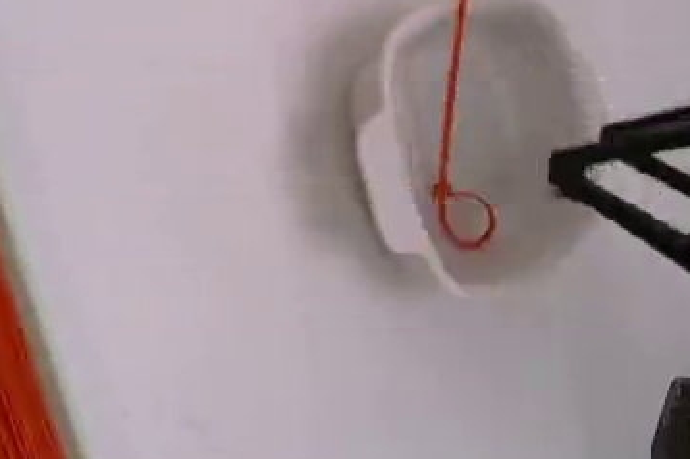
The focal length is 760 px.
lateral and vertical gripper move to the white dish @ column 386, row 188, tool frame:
4 cm to the right, then 8 cm down
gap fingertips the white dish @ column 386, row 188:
23 cm
